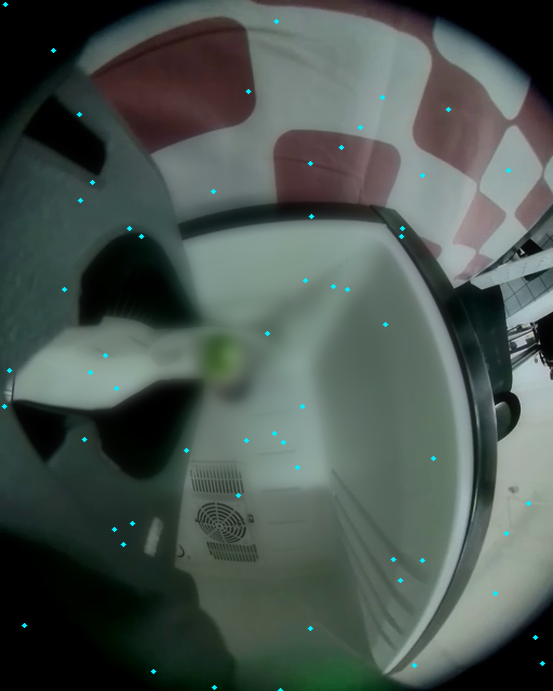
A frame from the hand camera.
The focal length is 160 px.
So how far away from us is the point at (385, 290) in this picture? It's about 6.8 centimetres away.
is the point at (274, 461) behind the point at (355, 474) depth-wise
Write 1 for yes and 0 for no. 1
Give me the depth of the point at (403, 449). 6.3 centimetres, roughly.
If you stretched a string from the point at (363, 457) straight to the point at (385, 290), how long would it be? 12.2 centimetres or so.
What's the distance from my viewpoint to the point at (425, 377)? It's roughly 5.2 centimetres from the lens.
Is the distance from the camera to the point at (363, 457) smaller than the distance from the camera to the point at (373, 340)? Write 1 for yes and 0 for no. 0
